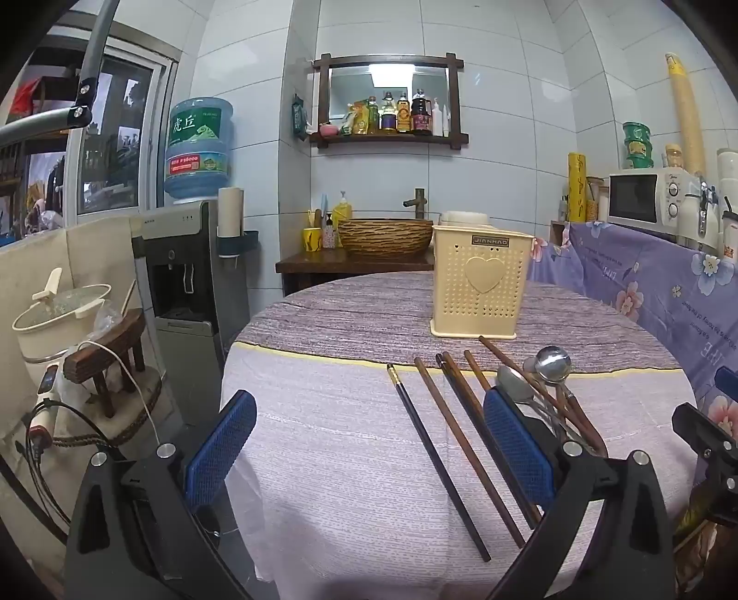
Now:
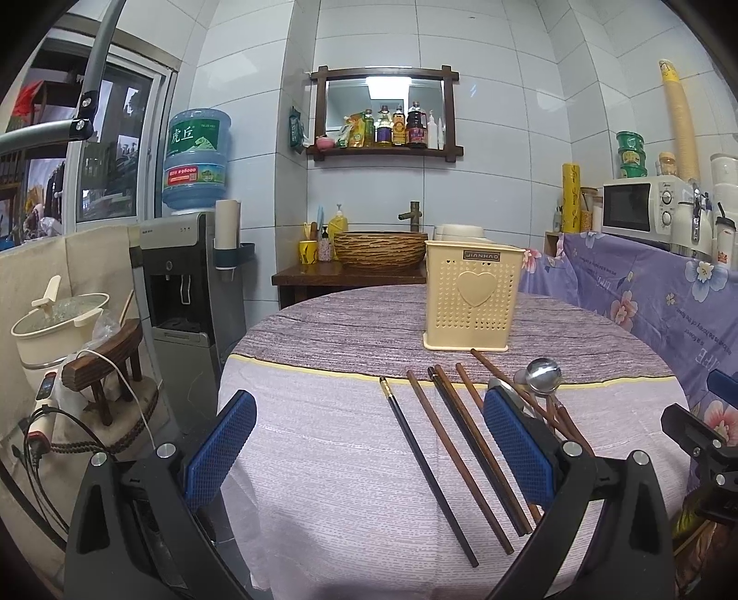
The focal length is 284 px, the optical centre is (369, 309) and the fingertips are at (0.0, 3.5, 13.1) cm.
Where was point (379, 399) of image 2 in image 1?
[386, 387]
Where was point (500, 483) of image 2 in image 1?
[509, 476]
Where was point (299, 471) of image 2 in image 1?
[304, 462]
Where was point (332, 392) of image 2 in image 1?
[339, 380]
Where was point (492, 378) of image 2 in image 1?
[502, 366]
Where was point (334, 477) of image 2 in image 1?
[341, 468]
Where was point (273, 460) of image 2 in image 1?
[278, 451]
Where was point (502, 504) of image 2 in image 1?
[514, 495]
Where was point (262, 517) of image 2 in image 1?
[266, 510]
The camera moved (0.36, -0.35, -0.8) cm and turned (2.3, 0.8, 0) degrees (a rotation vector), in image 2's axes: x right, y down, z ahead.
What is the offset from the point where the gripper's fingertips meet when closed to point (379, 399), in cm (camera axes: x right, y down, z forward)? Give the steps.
In image 1: (386, 387)
Lens distortion: small
Without the rotation = (386, 387) rotated by (-2.3, -0.8, 0) degrees = (382, 399)
Shift in x = 382 - 379 = 3 px, too small to triangulate
Depth ~ 29.3 cm
Right of the camera ~ 1.0 cm
Down from the camera ~ 9.6 cm
From the fingertips = (right, down, depth) - fingertips = (1.0, 9.6, 29.3) - (0.0, 3.5, 13.1) = (1.0, 6.1, 16.2) cm
If I closed now, would that point be between the fingertips? no
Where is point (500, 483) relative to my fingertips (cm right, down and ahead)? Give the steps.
In image 1: (509, 476)
Lens distortion: too large to triangulate
Depth ~ 17.1 cm
Right of the camera ~ 10.1 cm
Down from the camera ~ 13.4 cm
From the fingertips = (right, down, depth) - fingertips = (10.1, 13.4, 17.1) - (0.0, 3.5, 13.1) = (10.1, 9.9, 4.0) cm
If I closed now, would that point be between the fingertips? no
